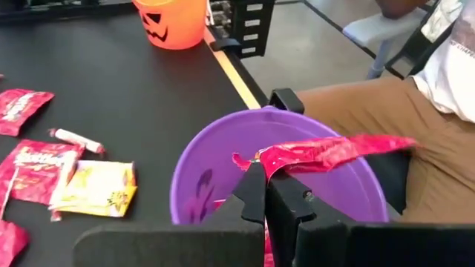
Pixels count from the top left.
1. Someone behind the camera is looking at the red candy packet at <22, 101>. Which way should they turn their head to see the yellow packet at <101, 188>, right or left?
right
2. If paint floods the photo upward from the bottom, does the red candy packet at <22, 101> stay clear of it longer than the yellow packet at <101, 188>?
yes
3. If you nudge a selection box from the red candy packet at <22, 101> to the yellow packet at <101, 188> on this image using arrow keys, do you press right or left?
right
